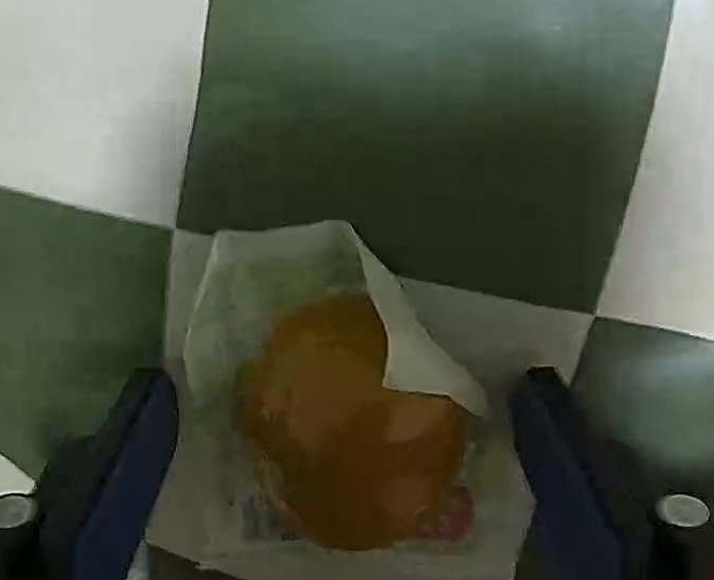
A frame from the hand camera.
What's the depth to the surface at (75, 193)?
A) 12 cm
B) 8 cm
A
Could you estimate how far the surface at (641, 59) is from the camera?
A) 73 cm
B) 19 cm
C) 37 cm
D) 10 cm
D
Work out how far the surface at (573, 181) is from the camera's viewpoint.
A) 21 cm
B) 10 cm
B
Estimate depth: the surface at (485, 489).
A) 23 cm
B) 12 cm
B
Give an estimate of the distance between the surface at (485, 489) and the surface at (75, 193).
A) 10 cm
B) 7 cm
A
